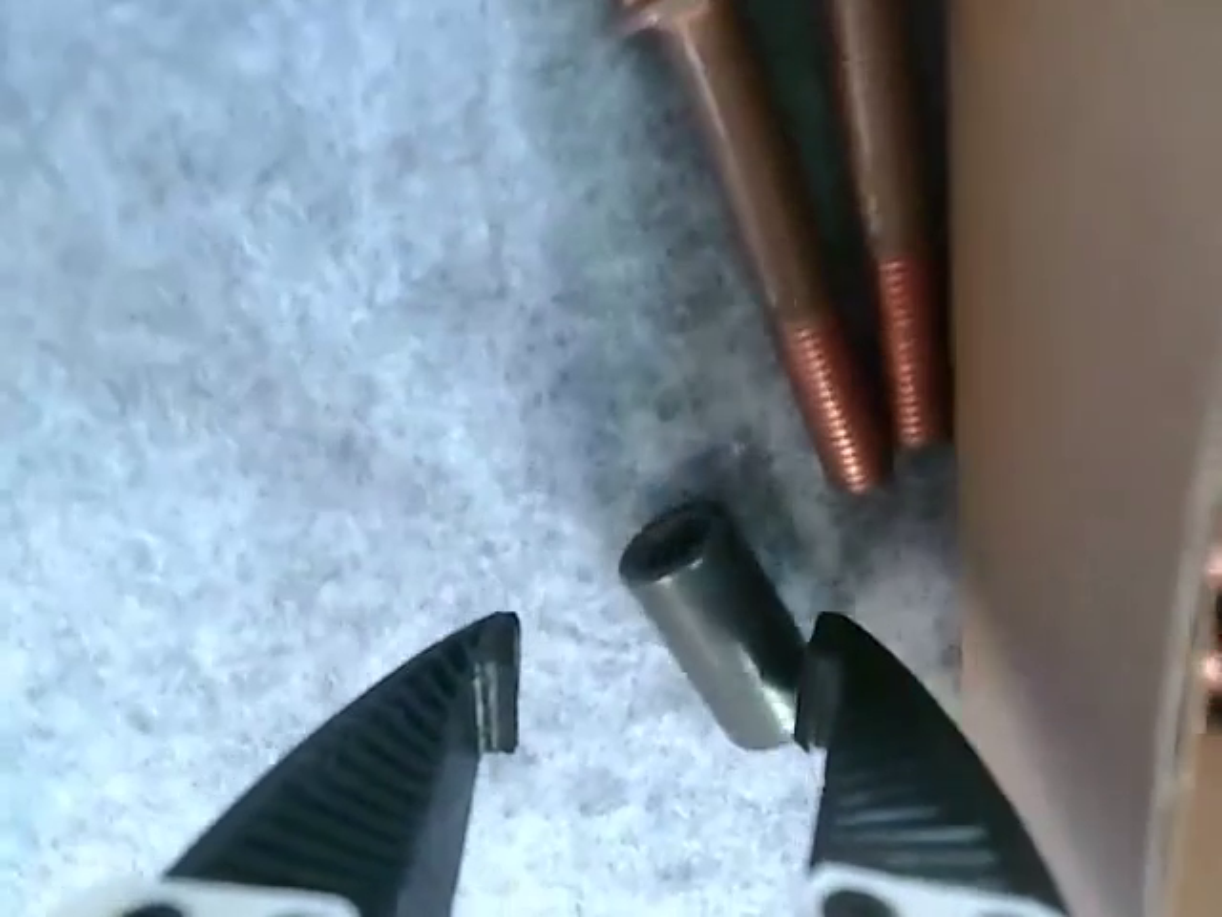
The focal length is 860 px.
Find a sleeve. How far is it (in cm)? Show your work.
Position in the image: (711, 619)
Edges: (677, 660), (776, 593)
Size in pixels = sqrt((776 - 677)^2 + (660 - 593)^2) = 120 px
Physical size: about 1.7 cm
Depth = focal length * physical size / size in pixels = 860 * 1.7 / 120 = 12.2 cm
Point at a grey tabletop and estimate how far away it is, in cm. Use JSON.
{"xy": [230, 383], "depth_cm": 12.5}
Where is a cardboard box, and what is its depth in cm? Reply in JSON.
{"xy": [1070, 383], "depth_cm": 7.2}
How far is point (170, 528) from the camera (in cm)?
13.6
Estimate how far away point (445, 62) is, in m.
0.104
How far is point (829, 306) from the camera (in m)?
0.109
